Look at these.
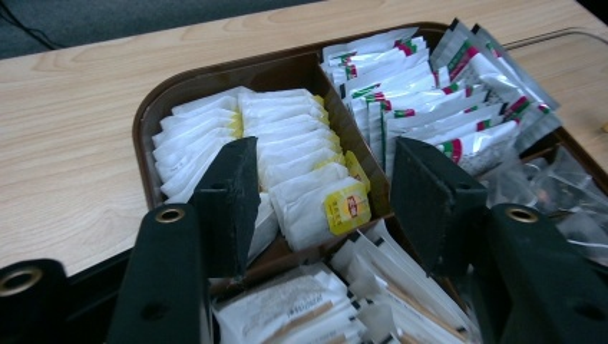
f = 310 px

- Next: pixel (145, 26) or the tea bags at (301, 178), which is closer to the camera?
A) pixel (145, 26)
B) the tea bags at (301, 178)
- B) the tea bags at (301, 178)
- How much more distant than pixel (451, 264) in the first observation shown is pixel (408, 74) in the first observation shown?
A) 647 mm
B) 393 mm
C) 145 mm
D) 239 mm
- C) 145 mm
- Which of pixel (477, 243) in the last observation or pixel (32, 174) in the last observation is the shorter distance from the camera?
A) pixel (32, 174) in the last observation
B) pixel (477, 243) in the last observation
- B) pixel (477, 243) in the last observation
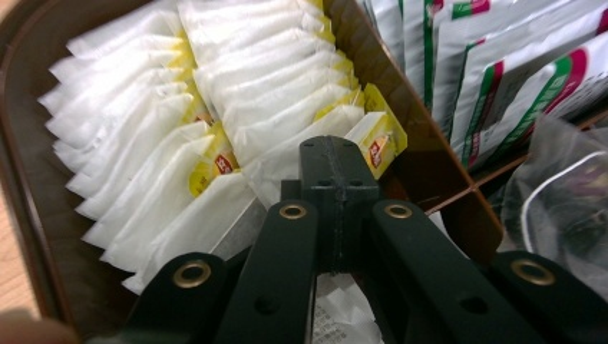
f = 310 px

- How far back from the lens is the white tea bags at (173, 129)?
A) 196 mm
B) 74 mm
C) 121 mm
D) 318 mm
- C) 121 mm
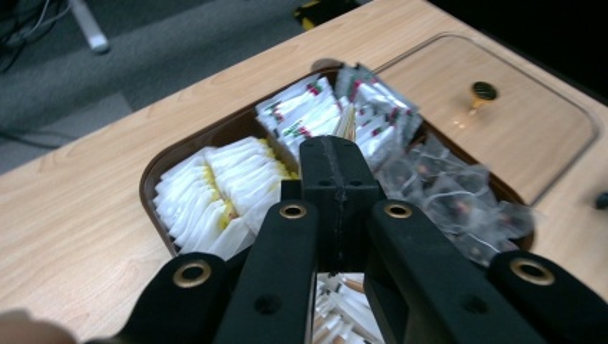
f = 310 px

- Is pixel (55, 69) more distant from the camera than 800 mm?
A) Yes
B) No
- A) Yes
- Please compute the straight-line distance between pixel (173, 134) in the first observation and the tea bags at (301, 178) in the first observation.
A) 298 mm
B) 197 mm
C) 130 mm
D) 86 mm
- D) 86 mm
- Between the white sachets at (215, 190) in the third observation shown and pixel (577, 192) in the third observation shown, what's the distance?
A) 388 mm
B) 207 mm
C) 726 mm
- A) 388 mm
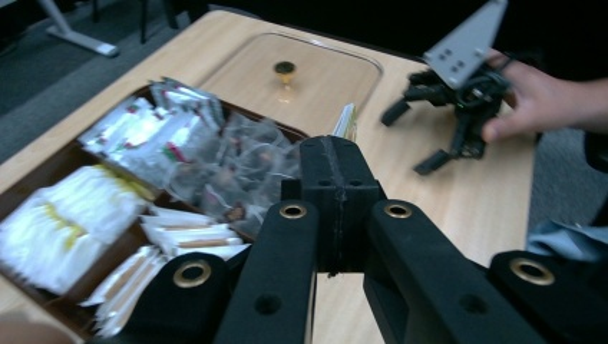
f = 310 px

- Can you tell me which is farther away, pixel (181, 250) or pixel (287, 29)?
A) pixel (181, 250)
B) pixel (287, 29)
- B) pixel (287, 29)
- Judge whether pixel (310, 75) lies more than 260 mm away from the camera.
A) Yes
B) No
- A) Yes
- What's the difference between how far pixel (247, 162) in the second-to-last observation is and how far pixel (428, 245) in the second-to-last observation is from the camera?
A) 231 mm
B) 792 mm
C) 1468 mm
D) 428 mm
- A) 231 mm
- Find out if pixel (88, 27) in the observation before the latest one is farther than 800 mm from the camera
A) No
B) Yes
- B) Yes
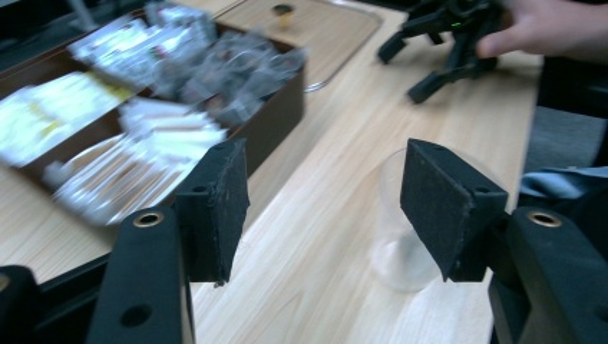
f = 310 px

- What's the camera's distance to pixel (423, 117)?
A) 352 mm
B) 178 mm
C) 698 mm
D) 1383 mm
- A) 352 mm
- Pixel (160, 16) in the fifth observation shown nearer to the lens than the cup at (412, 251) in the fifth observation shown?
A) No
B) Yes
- A) No
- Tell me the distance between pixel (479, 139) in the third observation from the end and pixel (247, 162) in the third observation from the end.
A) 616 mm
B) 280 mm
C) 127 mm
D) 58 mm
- B) 280 mm
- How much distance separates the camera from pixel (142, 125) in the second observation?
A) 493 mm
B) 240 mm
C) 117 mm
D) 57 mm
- C) 117 mm
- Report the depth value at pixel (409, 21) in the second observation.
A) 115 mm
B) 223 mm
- A) 115 mm
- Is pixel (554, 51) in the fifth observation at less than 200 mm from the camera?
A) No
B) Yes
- A) No
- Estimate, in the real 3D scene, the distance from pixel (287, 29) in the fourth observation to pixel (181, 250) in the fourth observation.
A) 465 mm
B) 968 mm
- A) 465 mm
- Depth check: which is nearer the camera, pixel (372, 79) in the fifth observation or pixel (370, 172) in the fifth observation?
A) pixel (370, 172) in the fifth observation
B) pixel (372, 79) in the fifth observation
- A) pixel (370, 172) in the fifth observation
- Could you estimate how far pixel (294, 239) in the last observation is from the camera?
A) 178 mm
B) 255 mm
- B) 255 mm
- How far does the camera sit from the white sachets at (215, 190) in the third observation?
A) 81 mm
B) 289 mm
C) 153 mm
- B) 289 mm
